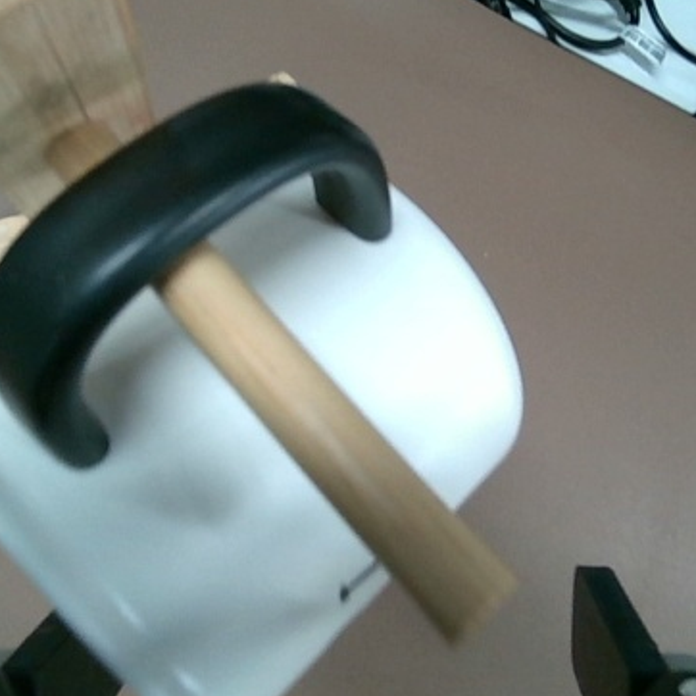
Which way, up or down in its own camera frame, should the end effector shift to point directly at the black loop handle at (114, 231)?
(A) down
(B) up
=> B
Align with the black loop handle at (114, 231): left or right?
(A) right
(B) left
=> B
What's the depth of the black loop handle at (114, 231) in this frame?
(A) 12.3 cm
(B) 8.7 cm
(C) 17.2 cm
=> B
